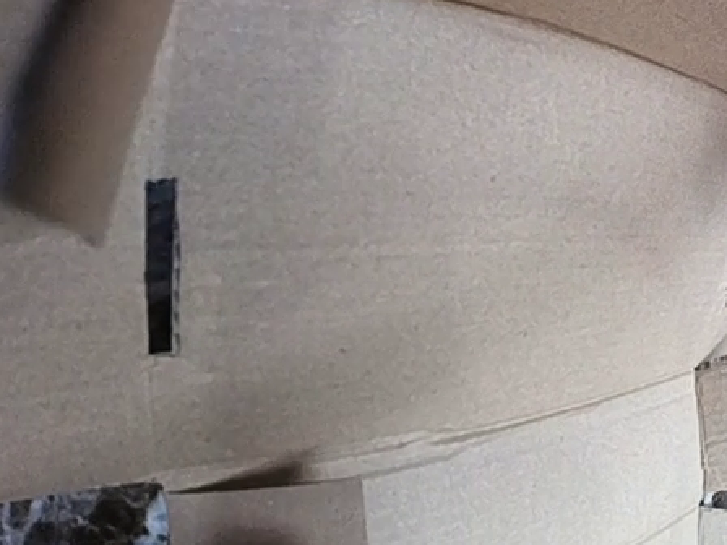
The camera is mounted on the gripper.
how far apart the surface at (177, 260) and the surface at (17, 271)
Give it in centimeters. ~2.4 centimeters.
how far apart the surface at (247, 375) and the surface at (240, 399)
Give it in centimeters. ~0.5 centimeters.
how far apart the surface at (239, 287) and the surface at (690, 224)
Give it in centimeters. ~11.8 centimeters.
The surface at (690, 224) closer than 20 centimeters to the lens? Yes.
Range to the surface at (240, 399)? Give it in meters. ~0.093 meters.
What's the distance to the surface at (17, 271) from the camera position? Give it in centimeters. ~6.6 centimeters.
